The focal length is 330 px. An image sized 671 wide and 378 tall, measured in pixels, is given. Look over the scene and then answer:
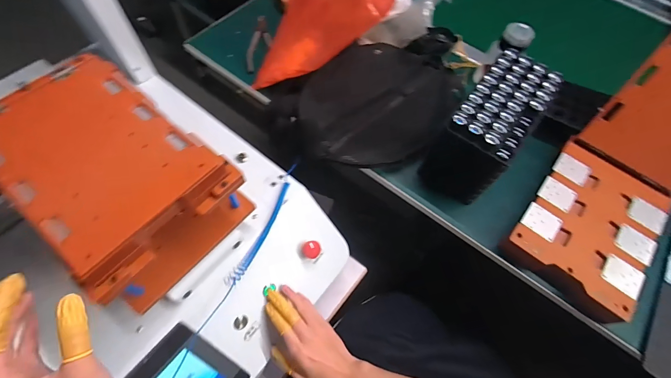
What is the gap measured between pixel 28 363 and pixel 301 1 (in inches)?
20.99

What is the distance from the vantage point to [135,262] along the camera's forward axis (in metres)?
0.34

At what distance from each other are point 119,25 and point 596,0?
83.4cm

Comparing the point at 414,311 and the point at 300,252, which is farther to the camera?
the point at 414,311

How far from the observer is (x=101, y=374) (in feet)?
0.89

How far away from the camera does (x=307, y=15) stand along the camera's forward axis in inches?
19.62

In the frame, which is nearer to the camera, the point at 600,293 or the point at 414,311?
the point at 600,293

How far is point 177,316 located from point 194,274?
0.199 ft

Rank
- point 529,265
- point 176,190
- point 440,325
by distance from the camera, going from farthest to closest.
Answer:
point 440,325 → point 529,265 → point 176,190

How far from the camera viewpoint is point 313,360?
1.560ft

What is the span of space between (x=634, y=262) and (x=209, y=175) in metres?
0.58

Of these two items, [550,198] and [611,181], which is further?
[611,181]

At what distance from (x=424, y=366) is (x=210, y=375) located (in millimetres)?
352

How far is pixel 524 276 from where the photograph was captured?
483 millimetres

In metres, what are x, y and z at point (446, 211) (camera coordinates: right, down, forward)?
(0.182, 0.037, 0.539)

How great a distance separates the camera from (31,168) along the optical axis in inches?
13.41

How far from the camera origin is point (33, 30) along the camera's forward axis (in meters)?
1.98

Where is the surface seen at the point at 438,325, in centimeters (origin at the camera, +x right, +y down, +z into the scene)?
(20.1, 26.5, 64.1)

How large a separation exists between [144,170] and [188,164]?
43 mm

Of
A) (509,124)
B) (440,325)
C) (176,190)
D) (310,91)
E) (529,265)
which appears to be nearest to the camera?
(176,190)

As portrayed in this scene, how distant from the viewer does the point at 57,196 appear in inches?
12.92

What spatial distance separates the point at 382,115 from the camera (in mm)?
568

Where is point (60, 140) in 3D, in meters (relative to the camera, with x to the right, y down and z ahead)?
(-0.295, -0.052, 0.354)
